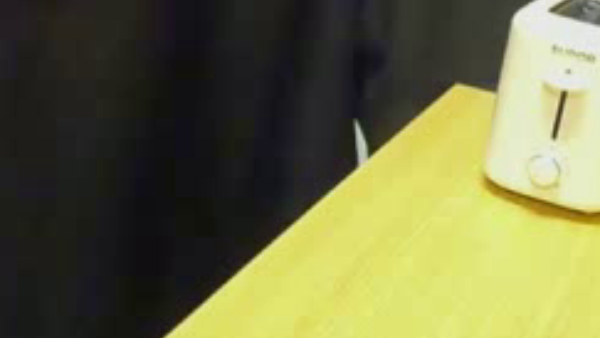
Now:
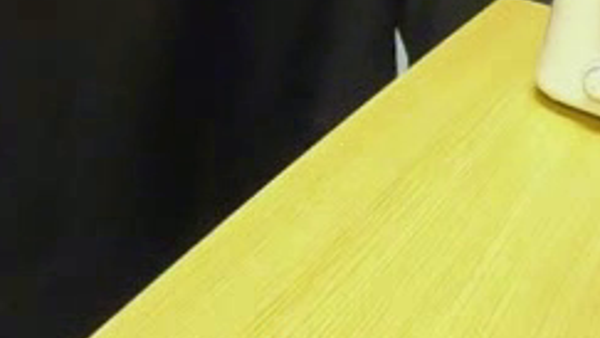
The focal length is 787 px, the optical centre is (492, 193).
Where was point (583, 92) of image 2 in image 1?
[527, 179]
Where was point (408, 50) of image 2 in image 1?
[367, 141]
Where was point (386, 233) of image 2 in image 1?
[345, 314]
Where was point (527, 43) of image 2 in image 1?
[476, 132]
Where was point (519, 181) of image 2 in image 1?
[469, 262]
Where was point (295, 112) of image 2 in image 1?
[260, 199]
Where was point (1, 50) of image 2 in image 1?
out of view
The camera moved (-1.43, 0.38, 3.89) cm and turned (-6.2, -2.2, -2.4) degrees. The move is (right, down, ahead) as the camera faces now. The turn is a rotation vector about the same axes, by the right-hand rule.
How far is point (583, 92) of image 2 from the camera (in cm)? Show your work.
In image 1: (527, 179)
Lens distortion: too large to triangulate
Depth: about 58.3 cm
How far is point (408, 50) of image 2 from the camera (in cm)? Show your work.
In image 1: (367, 141)
Lens distortion: too large to triangulate
Depth: about 91.4 cm
